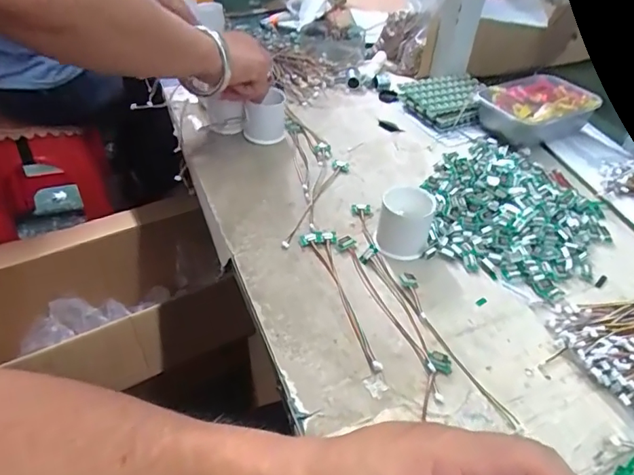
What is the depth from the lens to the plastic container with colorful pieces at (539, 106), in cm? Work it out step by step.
Edge pixels: (480, 124), (595, 93)
Actual size parallel to the image plane ~ 15.9 cm
Size in pixels = sqrt((595 - 480)**2 + (124 - 93)**2) = 119 px
Focal length ~ 490 px
Depth = focal length * actual size / size in pixels = 490 * 15.9 / 119 = 65.5 cm
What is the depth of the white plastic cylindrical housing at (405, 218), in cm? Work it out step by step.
Edge pixels: (405, 186), (405, 260)
Actual size parallel to the image plane ~ 7.2 cm
Size in pixels = 260 - 186 = 74 px
Depth = focal length * actual size / size in pixels = 490 * 7.2 / 74 = 47.7 cm
